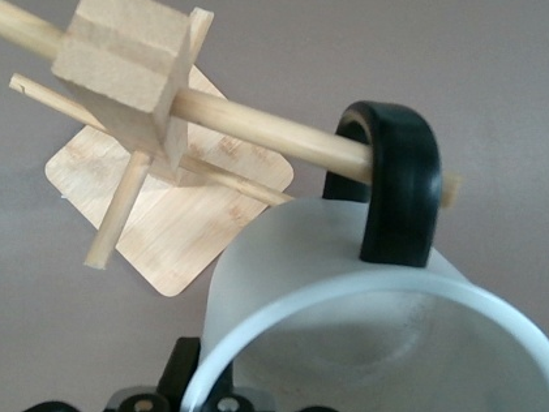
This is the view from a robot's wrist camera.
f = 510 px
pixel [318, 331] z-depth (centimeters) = 19.8
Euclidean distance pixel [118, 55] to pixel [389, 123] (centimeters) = 6.5
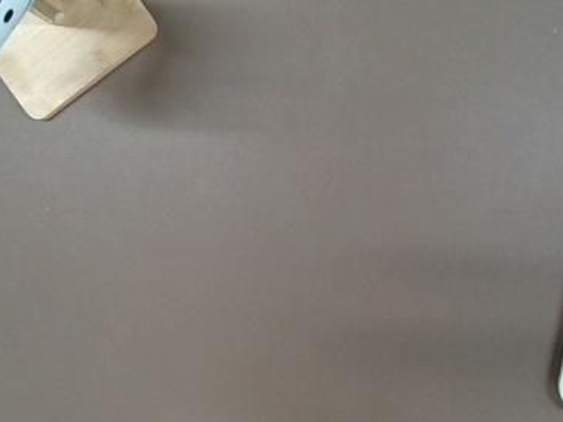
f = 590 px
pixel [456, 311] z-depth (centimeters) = 61.5
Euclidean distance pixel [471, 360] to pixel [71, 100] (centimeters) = 49.5
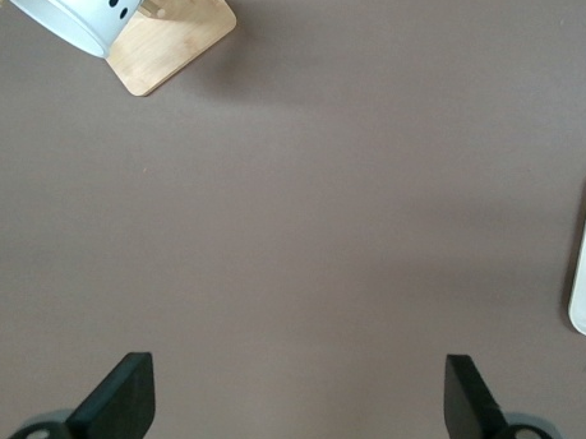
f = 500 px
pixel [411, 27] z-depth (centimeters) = 57.9
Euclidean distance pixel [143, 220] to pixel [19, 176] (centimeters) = 16.8
